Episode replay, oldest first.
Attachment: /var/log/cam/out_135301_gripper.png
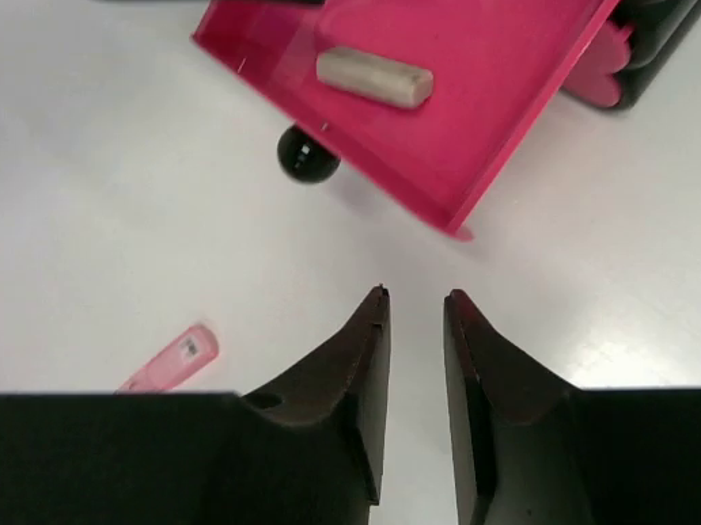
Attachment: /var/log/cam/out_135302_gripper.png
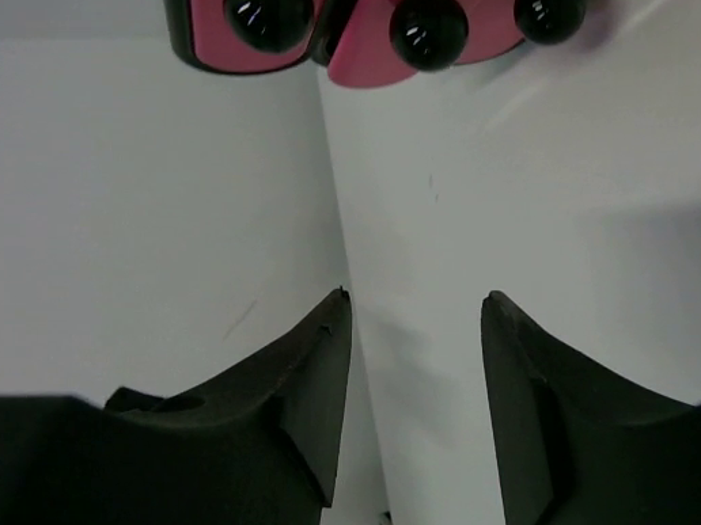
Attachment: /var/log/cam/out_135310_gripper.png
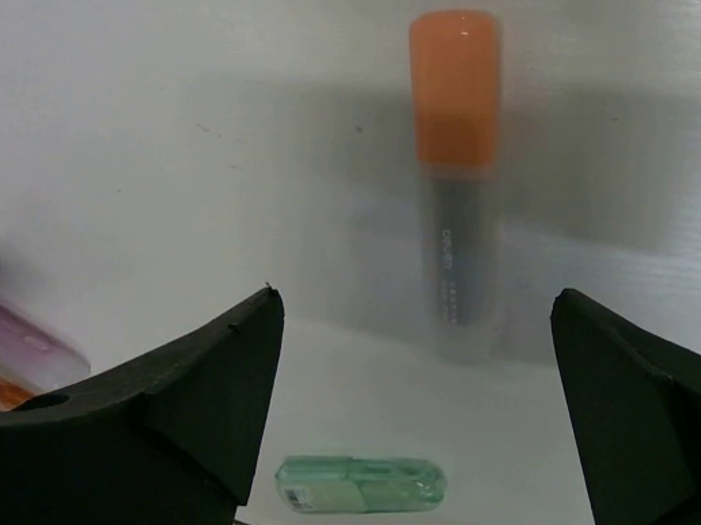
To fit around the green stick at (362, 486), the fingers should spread 1 inch.
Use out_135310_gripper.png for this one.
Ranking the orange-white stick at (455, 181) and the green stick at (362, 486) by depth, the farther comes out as the green stick.
